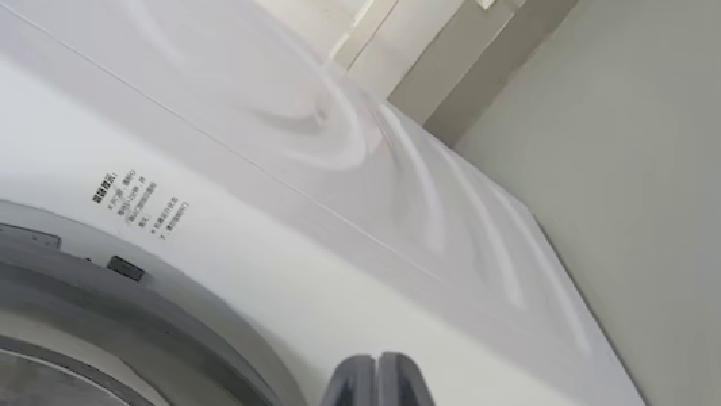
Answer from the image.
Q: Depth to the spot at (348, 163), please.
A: ~495 millimetres
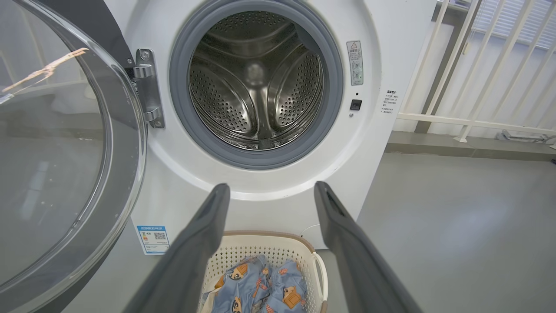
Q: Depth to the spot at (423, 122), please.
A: ~1532 millimetres
